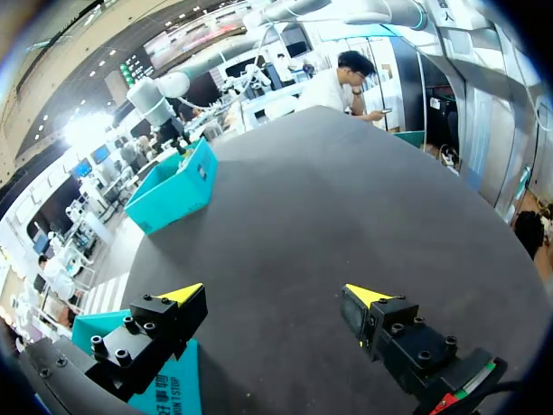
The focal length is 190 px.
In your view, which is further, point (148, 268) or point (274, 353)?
point (148, 268)

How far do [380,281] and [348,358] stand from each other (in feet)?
0.40

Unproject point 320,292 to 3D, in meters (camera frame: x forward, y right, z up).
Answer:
(0.261, 0.066, -0.127)

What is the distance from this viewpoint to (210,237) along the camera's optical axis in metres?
0.45

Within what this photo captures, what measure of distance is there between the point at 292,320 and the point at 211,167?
659 millimetres

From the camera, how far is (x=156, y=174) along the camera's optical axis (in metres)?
0.79

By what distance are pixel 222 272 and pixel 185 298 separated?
290mm

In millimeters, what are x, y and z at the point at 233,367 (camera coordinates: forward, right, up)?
(204, -63, -236)

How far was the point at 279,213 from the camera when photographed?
0.42 meters

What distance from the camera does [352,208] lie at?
0.36m

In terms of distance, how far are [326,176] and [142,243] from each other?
0.66 meters

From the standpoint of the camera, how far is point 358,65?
90.3 centimetres

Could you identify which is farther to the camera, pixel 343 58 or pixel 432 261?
pixel 343 58

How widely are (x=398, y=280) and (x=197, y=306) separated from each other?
0.871 feet

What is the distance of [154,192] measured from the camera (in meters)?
0.50

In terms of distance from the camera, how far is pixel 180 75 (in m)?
0.48

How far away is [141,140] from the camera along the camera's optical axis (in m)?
4.68

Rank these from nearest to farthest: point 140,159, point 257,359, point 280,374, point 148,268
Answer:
point 280,374
point 257,359
point 148,268
point 140,159

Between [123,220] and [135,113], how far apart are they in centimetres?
389.1

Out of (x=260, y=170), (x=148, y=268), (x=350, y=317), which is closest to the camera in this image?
(x=350, y=317)

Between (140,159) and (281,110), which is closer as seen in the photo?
(281,110)

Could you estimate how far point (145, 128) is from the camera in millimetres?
4861

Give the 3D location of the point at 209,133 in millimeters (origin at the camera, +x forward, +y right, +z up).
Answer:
(2414, -933, 1041)
